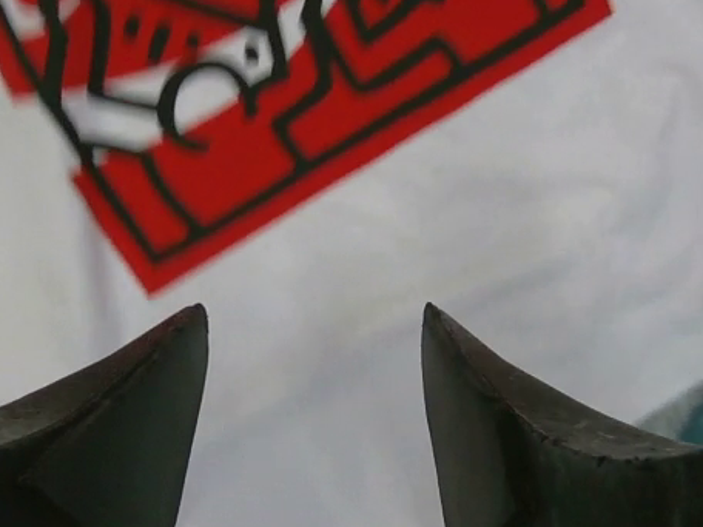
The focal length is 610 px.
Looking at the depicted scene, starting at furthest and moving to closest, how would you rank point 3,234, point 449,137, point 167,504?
point 449,137 → point 3,234 → point 167,504

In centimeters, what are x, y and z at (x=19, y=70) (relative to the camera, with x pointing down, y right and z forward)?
(-7.9, -13.5, 23.9)

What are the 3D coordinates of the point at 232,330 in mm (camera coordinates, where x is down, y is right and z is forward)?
(32, -57, 290)

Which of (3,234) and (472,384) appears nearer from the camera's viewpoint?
(472,384)

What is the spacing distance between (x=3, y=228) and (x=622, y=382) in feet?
1.080

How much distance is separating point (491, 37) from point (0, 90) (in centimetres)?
21.3

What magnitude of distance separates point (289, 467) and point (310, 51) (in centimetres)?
20.8

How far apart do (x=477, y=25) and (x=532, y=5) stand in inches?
1.12

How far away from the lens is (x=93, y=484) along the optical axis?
3.16 inches

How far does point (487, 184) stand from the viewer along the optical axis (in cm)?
29.8

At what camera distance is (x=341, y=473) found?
1.072 feet

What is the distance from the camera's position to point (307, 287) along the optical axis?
0.293m

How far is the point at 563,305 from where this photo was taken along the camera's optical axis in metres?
0.327

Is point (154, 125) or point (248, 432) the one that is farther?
point (248, 432)

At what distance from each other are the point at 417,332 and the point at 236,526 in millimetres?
141

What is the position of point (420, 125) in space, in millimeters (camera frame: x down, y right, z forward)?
(-64, 32, 282)

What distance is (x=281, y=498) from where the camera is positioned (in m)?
0.323

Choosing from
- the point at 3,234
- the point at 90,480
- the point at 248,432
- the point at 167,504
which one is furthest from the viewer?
the point at 248,432

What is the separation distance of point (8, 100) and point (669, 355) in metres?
0.362

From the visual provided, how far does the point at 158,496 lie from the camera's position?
0.357 ft

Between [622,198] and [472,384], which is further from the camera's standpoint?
[622,198]

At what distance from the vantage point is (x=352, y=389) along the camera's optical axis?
0.314 metres

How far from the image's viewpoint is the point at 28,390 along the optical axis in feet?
0.909
